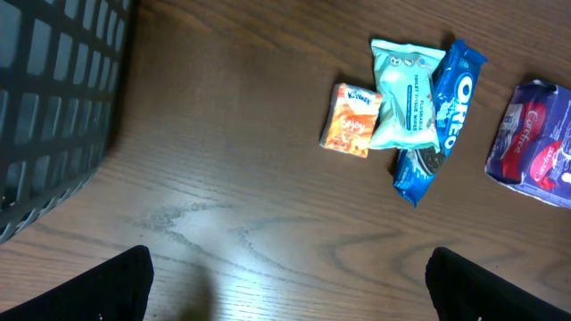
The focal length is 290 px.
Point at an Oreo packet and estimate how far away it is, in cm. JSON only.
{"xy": [457, 74], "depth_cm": 32.4}
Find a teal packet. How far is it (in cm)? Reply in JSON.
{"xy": [407, 62], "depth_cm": 31.0}
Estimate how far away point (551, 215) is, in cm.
41.2
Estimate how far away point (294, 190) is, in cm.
34.4
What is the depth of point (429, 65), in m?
0.318
